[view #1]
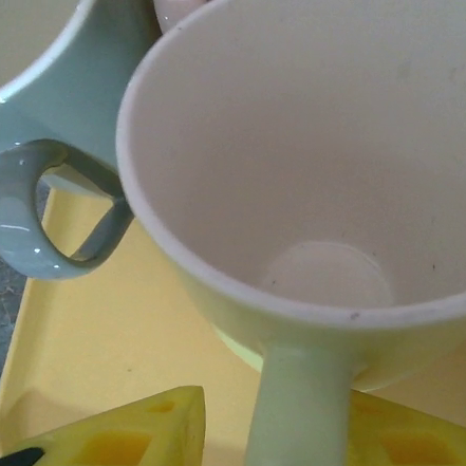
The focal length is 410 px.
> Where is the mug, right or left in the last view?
right
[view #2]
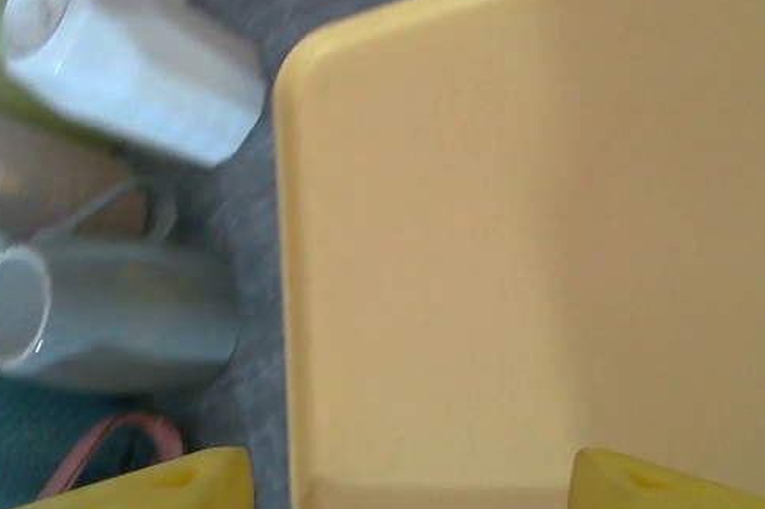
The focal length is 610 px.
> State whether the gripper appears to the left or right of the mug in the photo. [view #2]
right
